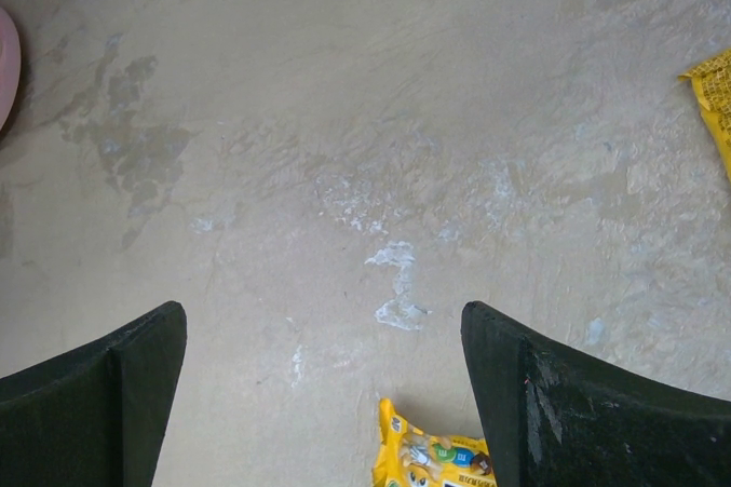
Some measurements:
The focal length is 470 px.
How far are the pincers' tips from the yellow pack at pixel <432, 469>? Report lengths in centimetres. No need to be exact. Return JSON. Answer: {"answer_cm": 16}
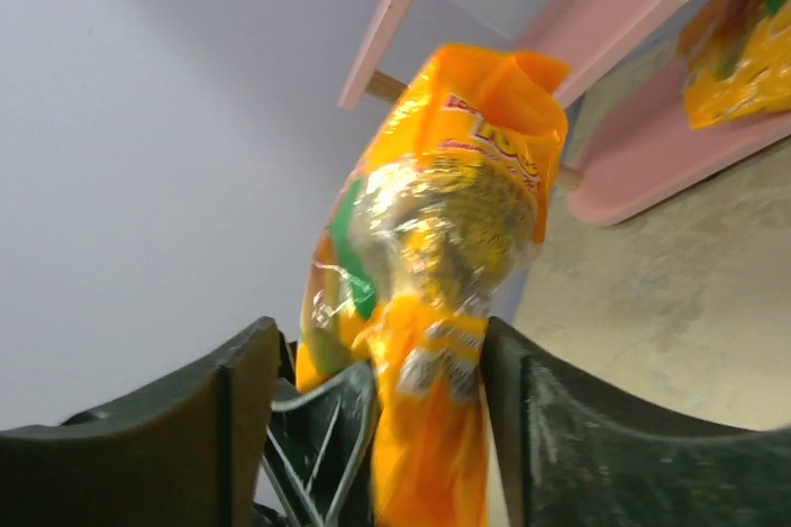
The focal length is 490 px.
How far are the pincers' tips from the yellow pack at pixel <763, 50>? Report lengths in centimetres. No need to be exact. Return JSON. Answer: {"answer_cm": 40}
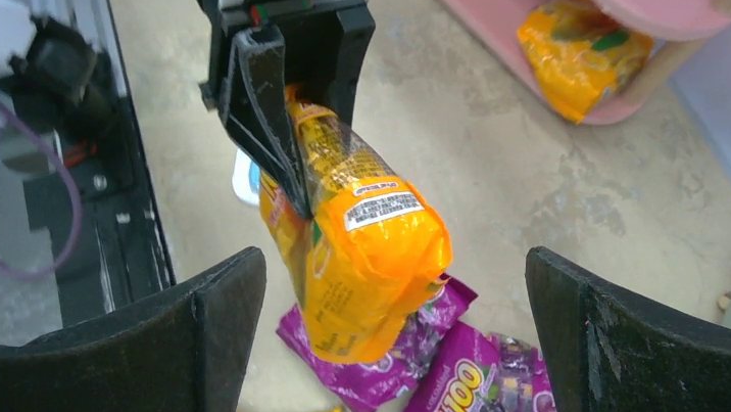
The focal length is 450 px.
How far are the pincers' tips from the purple bag at pixel <480, 405>? Report lengths in centimetres. No need to be exact. Return JSON. Answer: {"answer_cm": 30}
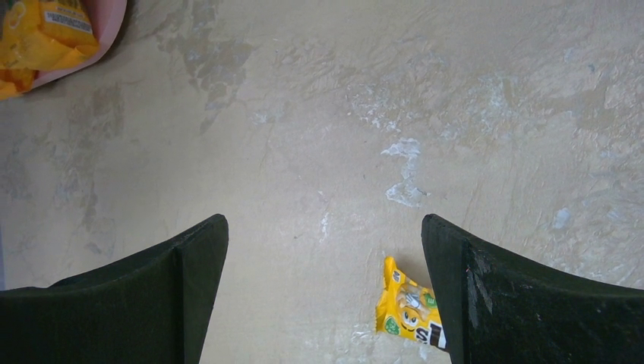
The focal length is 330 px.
How far are the pincers' tips from the yellow pack at pixel <408, 318>? Report lengths in centimetres. No need to be exact. Return JSON. Answer: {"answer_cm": 15}
